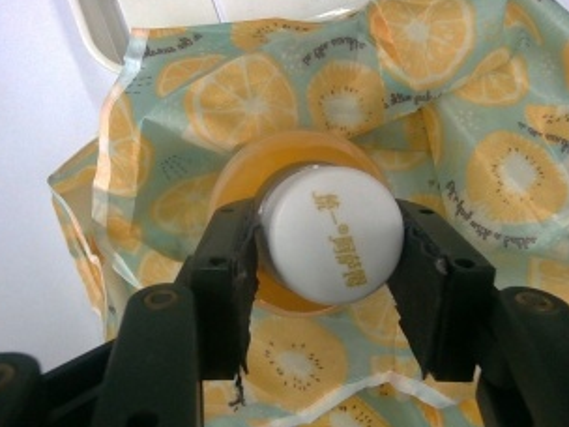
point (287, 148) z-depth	5 inches.
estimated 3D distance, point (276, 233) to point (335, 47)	5 inches.
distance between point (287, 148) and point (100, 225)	5 inches.
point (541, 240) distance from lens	7 inches.
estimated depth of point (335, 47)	7 inches.
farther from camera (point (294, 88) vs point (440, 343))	Point (294, 88).
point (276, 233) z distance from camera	3 inches.
